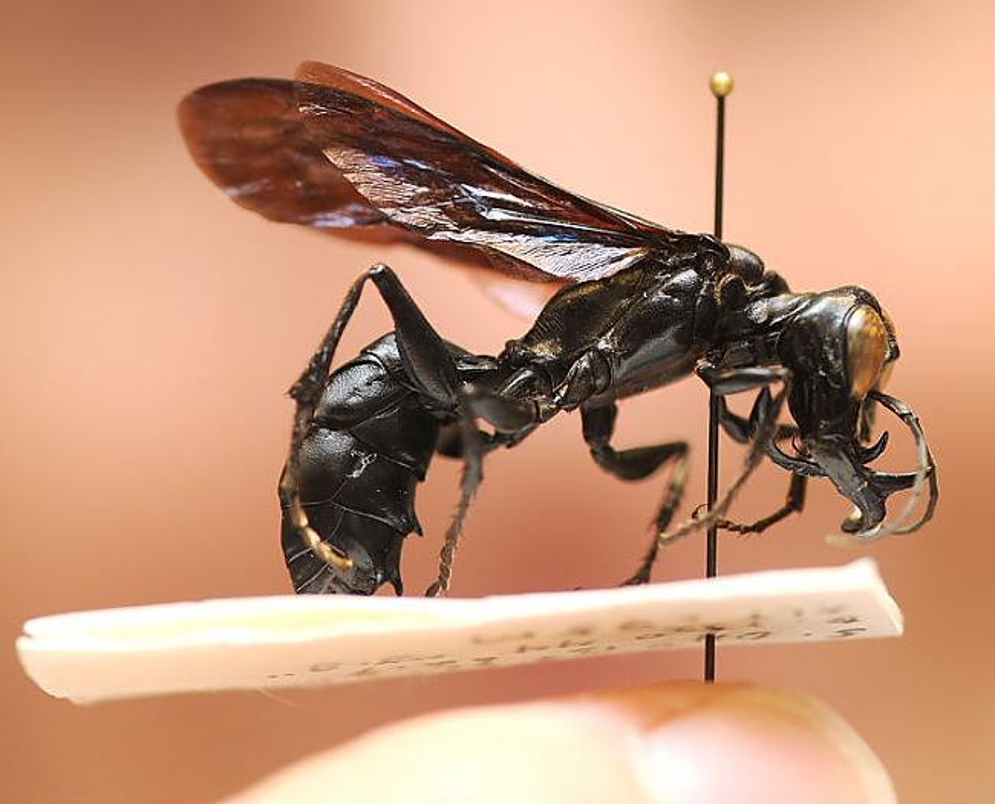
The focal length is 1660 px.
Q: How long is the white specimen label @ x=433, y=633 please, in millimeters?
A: I make the white specimen label @ x=433, y=633 about 29 mm.
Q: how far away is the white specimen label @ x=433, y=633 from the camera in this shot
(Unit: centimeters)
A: Looks like 5.5 cm.
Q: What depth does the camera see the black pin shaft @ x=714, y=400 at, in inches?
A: Close to 2.8 in.
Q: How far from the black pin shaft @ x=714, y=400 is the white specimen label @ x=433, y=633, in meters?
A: Just about 0.022 m.
